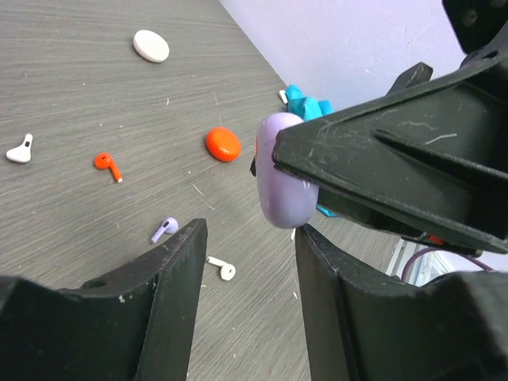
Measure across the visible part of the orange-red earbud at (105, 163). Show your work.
Physical size ≈ 3.2 cm
Endpoints: (97, 155), (121, 179)
Apparent size = √((121 − 97)² + (179 − 155)²) = 34 px
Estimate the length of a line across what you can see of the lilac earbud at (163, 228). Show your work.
Physical size ≈ 2.5 cm
Endpoints: (154, 233), (177, 222)
Apparent size = √((177 − 154)² + (233 − 222)²) = 25 px
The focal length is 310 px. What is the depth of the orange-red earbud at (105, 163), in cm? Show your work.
Distance from the camera = focal length × physical size / apparent size = 310 × 3.2 / 34 = 29.2 cm
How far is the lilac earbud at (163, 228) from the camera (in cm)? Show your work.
Distance from the camera = focal length × physical size / apparent size = 310 × 2.5 / 25 = 31.0 cm
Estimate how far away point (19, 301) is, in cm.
3.5
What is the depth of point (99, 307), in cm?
4.7
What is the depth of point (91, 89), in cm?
35.0
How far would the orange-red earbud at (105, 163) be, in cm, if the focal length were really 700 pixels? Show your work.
Distance from the camera = focal length × physical size / apparent size = 700 × 3.2 / 34 = 65.9 cm
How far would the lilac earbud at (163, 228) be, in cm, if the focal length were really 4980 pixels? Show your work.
Distance from the camera = focal length × physical size / apparent size = 4980 × 2.5 / 25 = 498.0 cm
